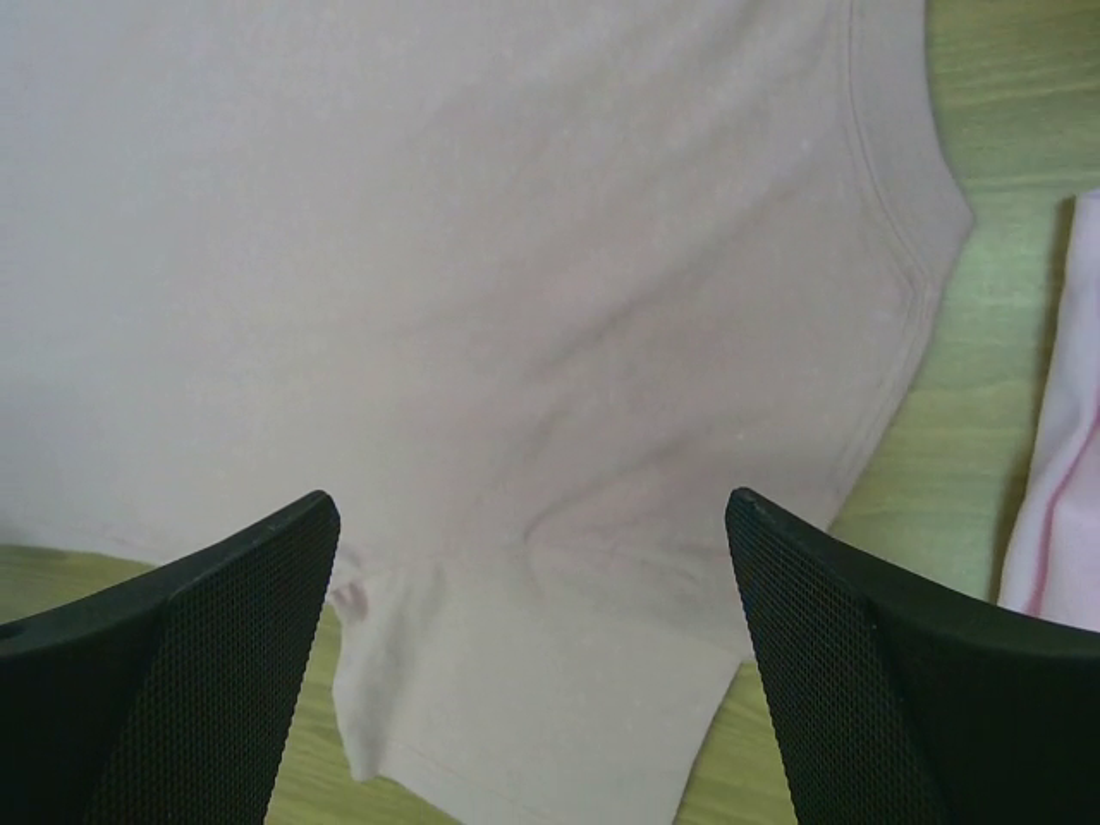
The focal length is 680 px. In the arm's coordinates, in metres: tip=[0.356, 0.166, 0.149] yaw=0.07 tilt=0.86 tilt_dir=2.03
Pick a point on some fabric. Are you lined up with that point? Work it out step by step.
Fabric: pixel (525, 275)
Where the gripper would land if lowered vertically: (674, 433)
Error right in the picture ≈ -0.064 m
Error up in the picture ≈ 0.066 m
Picture right, in the arm's axes = (cos(yaw), sin(yaw)) = (cos(0.07), sin(0.07)) = (0.998, 0.070)
Picture up, in the arm's axes = (-sin(yaw), cos(yaw)) = (-0.070, 0.998)
Move = error right * picture right + error up * picture up = -0.064 * (0.998, 0.070) + 0.066 * (-0.070, 0.998) = (-0.068, 0.061) m
New position = tip + move = (0.356, 0.166) + (-0.068, 0.061) = (0.288, 0.227) m
Length of the move = sqrt((-0.068)^2 + 0.061^2) = 0.091 m
Lined up (within 0.02 m)? 0.091 >= 0.02, so no
